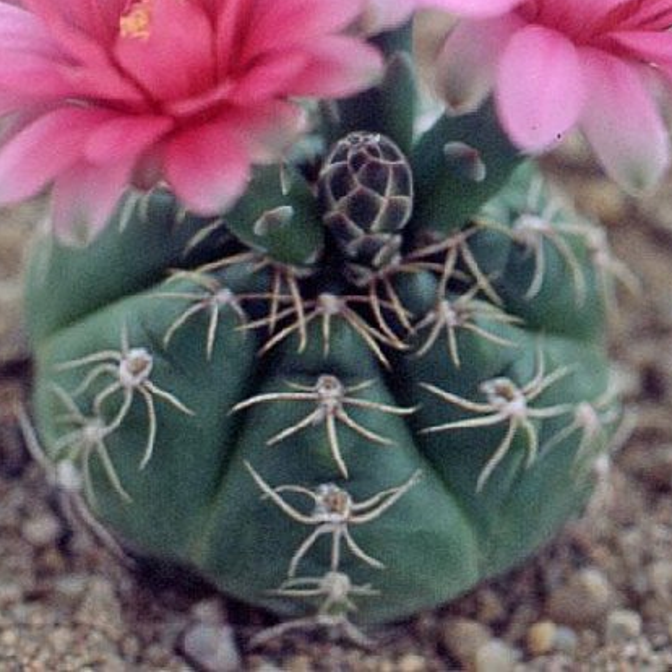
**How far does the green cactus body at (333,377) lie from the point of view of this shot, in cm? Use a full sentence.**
The distance between the lens and the green cactus body at (333,377) is 20.8cm.

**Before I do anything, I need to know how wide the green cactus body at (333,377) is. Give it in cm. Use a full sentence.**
To fit around the green cactus body at (333,377), the fingers should spread 5.1cm.

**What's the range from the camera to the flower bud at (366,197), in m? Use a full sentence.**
Seen from the camera, the flower bud at (366,197) lies at a depth of 0.206m.

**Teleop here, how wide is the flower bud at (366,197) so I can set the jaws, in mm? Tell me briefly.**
For the flower bud at (366,197), the width is 8mm.

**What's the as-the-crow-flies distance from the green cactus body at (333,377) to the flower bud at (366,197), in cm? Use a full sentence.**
Measured in 3D, the distance from the green cactus body at (333,377) to the flower bud at (366,197) is 1.6cm.

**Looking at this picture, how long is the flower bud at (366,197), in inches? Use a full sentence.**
The longest measurement of the flower bud at (366,197) is around 0.5in.

